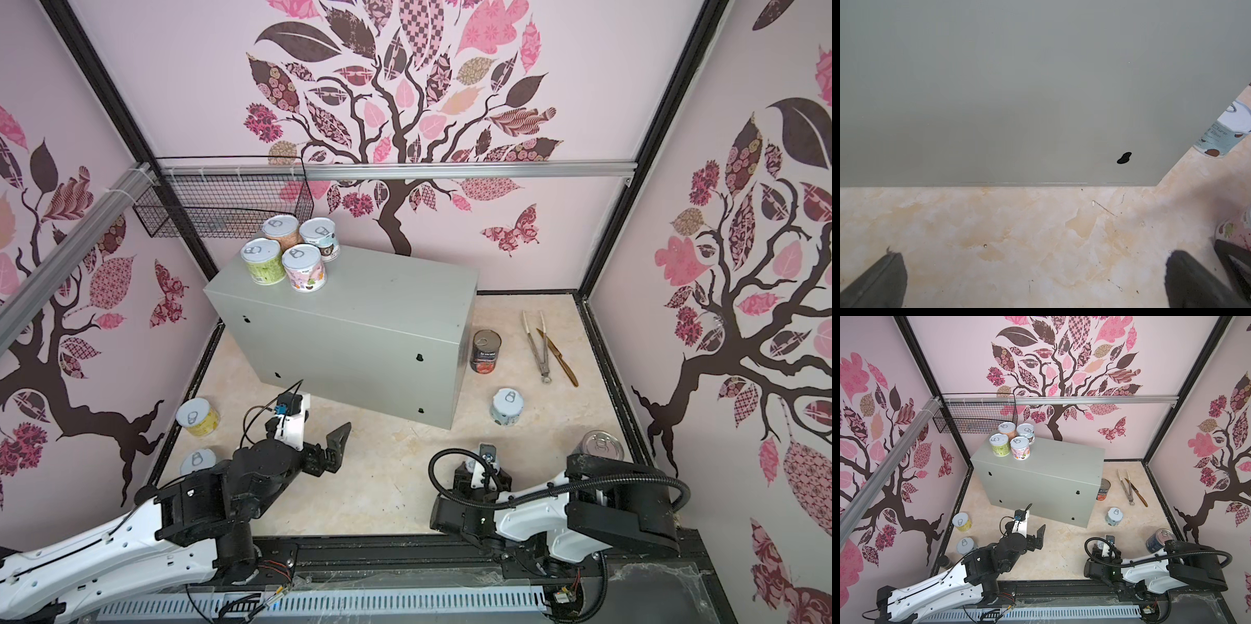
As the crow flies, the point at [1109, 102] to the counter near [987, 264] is 20.5 cm.
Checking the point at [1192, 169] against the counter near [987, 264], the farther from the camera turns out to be the point at [1192, 169].
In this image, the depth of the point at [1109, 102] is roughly 25.0 cm.
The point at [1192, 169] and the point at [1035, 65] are 33.0 cm apart.
